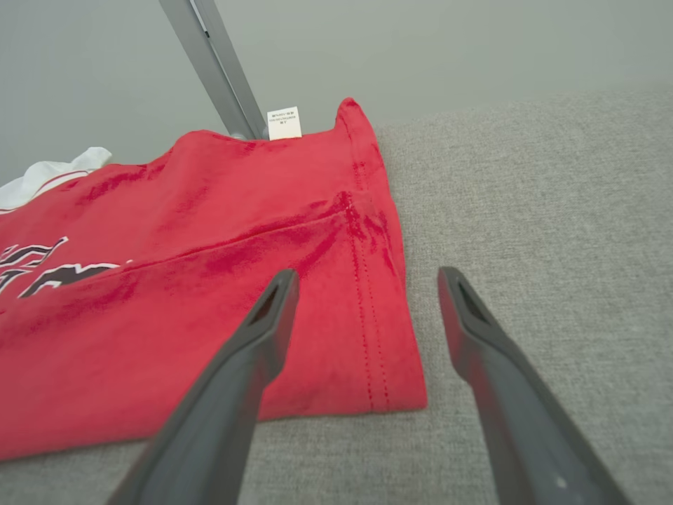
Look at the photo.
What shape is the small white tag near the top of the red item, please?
Roughly rectangular
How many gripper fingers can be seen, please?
There are two gripper fingers in view.
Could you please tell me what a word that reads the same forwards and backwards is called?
It is called a palindrome.
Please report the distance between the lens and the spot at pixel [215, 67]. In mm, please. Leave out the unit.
557
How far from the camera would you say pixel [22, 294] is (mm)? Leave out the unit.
200
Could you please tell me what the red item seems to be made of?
Soft fabric
